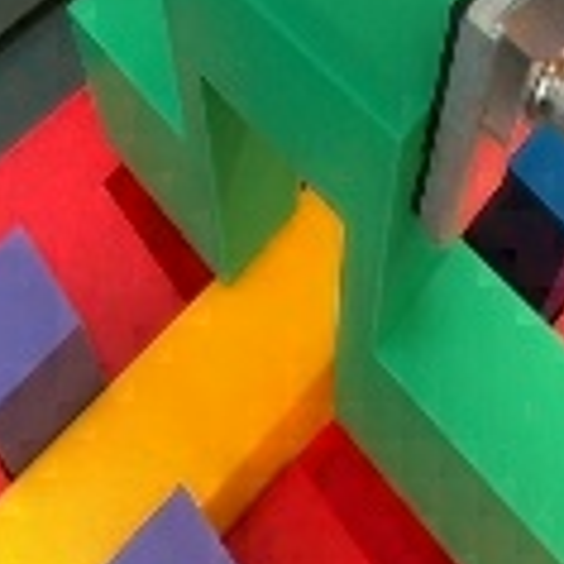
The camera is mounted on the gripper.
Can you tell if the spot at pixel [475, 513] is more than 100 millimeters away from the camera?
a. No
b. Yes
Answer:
b. Yes
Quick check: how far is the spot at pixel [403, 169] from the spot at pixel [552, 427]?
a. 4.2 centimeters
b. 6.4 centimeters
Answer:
b. 6.4 centimeters
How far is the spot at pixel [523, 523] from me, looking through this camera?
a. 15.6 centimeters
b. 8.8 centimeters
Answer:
a. 15.6 centimeters
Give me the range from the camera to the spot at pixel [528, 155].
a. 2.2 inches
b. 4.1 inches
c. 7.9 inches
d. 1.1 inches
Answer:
c. 7.9 inches
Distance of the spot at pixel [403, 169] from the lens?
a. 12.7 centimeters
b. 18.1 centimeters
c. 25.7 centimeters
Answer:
a. 12.7 centimeters
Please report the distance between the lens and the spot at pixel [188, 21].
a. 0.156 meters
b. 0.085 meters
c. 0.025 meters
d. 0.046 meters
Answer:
a. 0.156 meters
